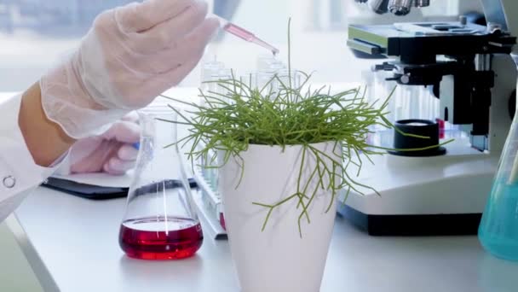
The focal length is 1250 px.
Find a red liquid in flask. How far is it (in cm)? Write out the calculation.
Pixel: (160, 238)
Edge pixels: (119, 238), (203, 237)
Apparent size = √((203 - 119)² + (238 - 237)²) = 84 px
Real size ≈ 8.0 cm
Distance = focal length × real size / apparent size = 1250 × 8.0 / 84 = 119.0 cm
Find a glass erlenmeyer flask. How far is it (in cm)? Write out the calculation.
Pixel: (160, 196)
Edge pixels: (157, 109), (160, 258)
Apparent size = √((160 - 157)² + (258 - 109)²) = 149 px
Real size ≈ 14.5 cm
Distance = focal length × real size / apparent size = 1250 × 14.5 / 149 = 121.6 cm
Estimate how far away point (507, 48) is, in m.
1.33
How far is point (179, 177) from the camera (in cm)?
124.0
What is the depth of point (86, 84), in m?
1.27
